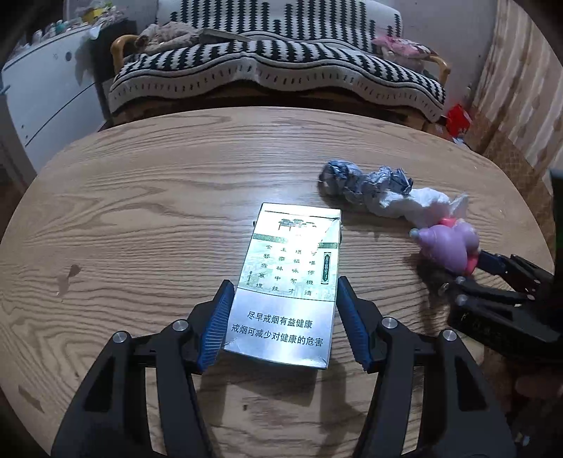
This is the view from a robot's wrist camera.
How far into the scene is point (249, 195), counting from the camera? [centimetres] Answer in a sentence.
In camera coordinates, point (249, 195) has a depth of 19 cm.
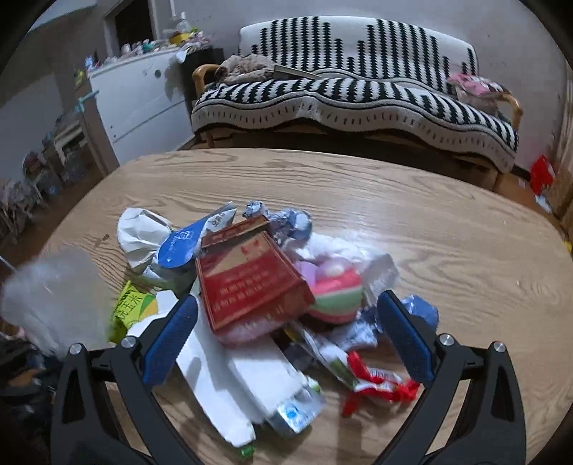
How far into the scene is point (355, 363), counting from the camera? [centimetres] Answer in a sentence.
In camera coordinates, point (355, 363) has a depth of 12 cm.
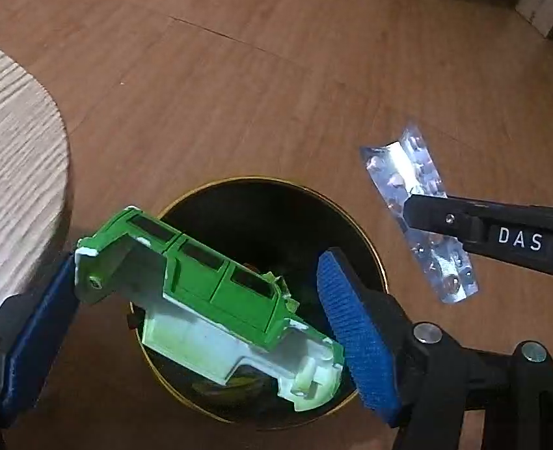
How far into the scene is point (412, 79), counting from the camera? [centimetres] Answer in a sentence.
In camera coordinates, point (412, 79) has a depth of 102 cm.
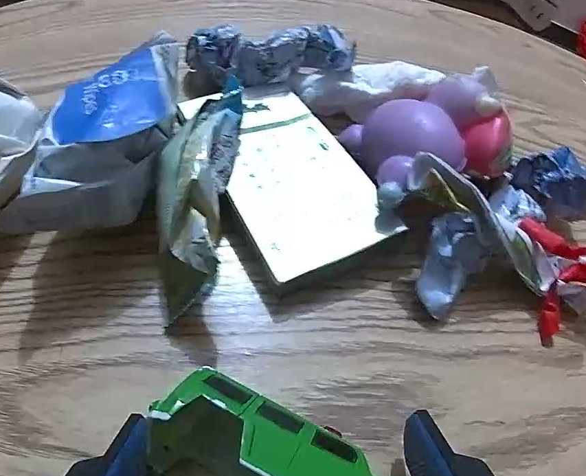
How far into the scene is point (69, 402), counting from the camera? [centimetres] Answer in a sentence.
In camera coordinates, point (69, 402) has a depth of 11 cm.
